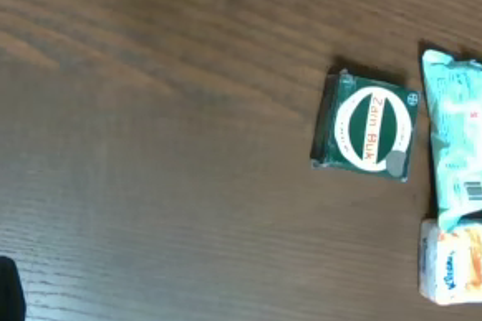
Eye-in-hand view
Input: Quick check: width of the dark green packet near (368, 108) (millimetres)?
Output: 65 millimetres
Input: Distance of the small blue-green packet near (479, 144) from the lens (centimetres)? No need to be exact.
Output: 37 centimetres
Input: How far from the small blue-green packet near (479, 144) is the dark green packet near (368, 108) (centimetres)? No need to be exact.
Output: 9 centimetres
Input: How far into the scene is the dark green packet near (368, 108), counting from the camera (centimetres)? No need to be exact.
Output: 36 centimetres
